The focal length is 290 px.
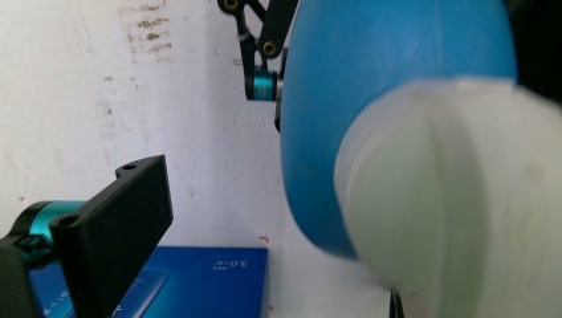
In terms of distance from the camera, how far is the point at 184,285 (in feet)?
0.867

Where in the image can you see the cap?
(465, 199)

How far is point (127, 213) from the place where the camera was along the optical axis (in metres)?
0.077

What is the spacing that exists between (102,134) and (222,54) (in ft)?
0.480

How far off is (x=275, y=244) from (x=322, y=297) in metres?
0.091

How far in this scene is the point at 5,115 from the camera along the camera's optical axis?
0.286 m

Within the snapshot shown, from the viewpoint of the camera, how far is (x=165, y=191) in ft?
0.327

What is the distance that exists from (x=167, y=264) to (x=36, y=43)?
0.803 ft

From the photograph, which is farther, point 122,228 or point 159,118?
point 159,118

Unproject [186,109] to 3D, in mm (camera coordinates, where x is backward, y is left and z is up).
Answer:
(-281, 93, 49)

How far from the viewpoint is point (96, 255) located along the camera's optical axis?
0.210 feet

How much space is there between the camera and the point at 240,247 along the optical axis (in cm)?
32.3

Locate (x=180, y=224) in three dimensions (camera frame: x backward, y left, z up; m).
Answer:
(-0.316, 0.110, -0.072)

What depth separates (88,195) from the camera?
0.308 m

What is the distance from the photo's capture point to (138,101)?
0.916 ft

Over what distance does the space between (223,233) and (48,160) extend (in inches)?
7.79

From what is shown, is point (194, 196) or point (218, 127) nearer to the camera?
point (218, 127)

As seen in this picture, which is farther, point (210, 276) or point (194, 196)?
point (194, 196)
